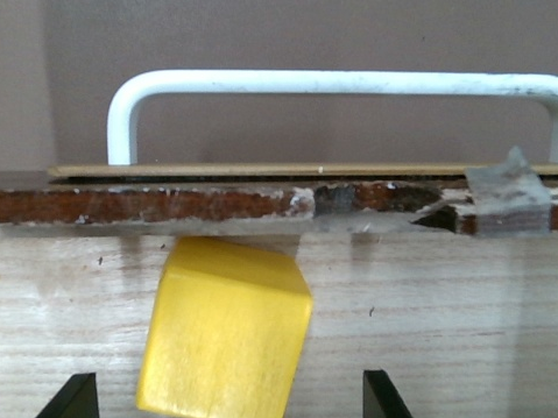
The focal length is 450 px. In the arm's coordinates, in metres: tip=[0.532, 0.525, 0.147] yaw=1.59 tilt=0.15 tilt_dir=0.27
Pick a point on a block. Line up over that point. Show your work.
Block: pixel (225, 332)
Where the gripper would land: (230, 380)
Offset right in the picture: about 0.000 m
Offset up in the picture: about 0.029 m
Picture right, in the arm's axes = (cos(yaw), sin(yaw)) = (cos(1.59), sin(1.59)) = (-0.019, 1.000)
Picture up, in the arm's axes = (-sin(yaw), cos(yaw)) = (-1.000, -0.019)
Move = offset right * picture right + offset up * picture up = 0.000 * (-0.019, 1.000) + 0.029 * (-1.000, -0.019) = (-0.029, -0.001) m
Goal = tip + move = (0.532, 0.525) + (-0.029, -0.001) = (0.503, 0.524) m
Distance to move = sqrt((-0.029)^2 + (-0.001)^2) = 0.029 m
Already lined up (within 0.02 m)? 0.029 >= 0.02, so no
